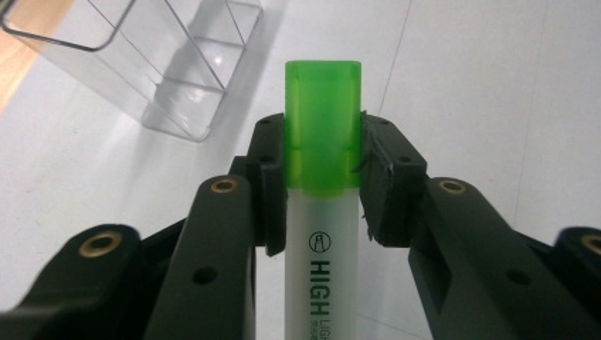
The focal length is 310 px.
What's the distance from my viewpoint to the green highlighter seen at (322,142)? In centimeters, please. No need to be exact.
9cm.

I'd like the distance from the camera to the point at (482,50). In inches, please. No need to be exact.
8in.

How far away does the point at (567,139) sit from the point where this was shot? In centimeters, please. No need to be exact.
19cm.

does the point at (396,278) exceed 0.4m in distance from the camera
No.

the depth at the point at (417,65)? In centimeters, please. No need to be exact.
22cm.

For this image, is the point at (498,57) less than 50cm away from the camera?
Yes.

